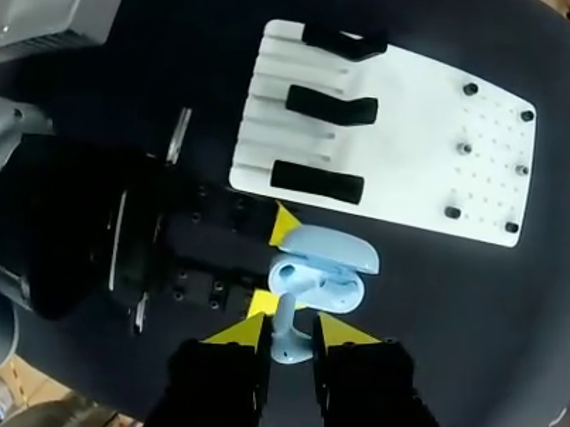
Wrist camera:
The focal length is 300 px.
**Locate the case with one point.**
x=320, y=266

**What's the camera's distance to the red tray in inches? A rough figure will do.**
Red tray not found

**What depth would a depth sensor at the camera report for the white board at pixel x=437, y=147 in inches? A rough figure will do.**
9 inches

